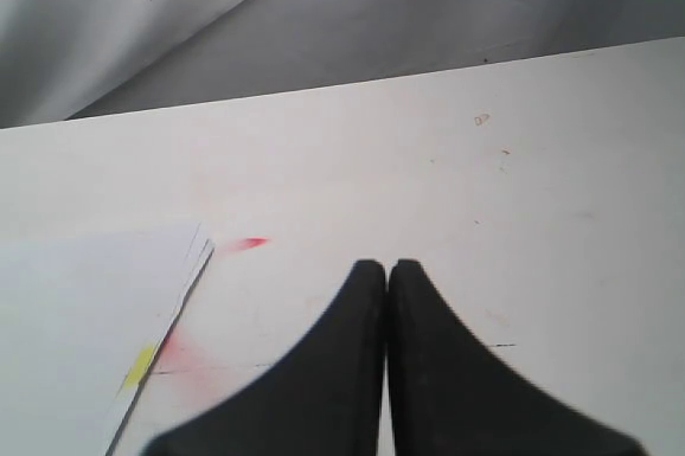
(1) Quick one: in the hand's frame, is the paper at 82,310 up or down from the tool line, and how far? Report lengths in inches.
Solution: Down: 6.5 in.
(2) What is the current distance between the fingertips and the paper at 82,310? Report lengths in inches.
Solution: Roughly 14.5 in.
